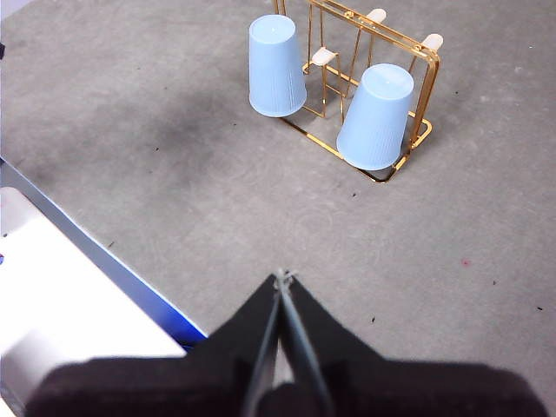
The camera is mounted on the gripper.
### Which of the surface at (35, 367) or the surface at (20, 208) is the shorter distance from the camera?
Should be the surface at (35, 367).

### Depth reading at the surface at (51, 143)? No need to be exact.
Looks like 60 cm.

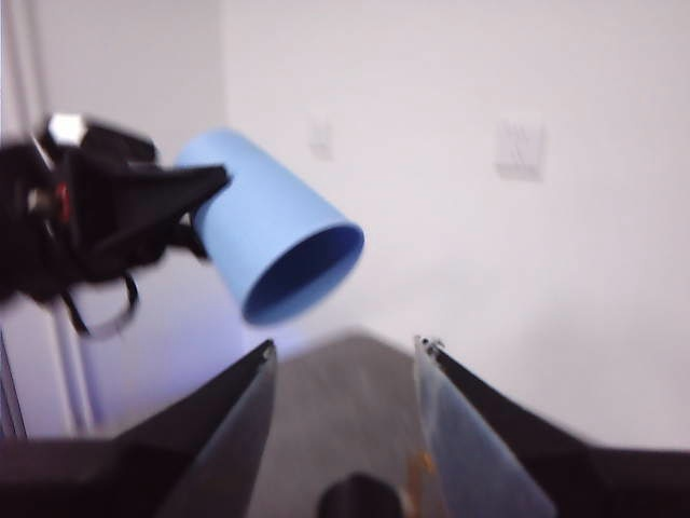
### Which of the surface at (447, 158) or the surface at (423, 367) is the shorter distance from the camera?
Should be the surface at (423, 367).

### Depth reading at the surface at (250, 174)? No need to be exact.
Looks like 28 cm.

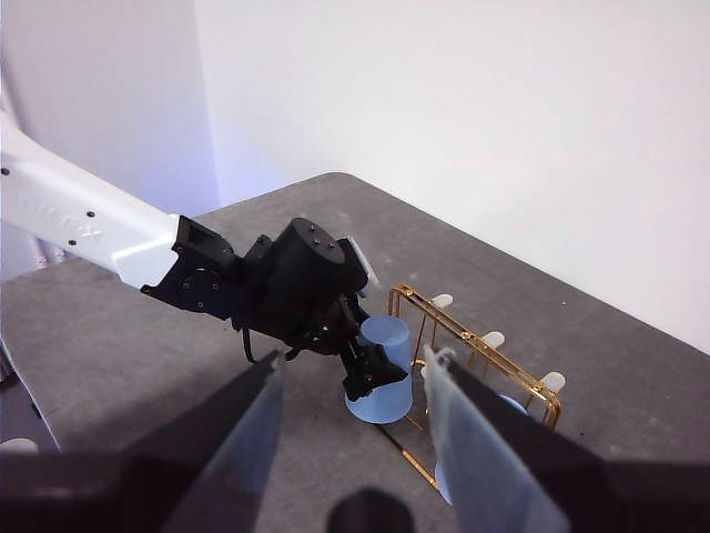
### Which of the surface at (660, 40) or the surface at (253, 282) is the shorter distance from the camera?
Should be the surface at (253, 282).

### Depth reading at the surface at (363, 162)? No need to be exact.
Looks like 115 cm.

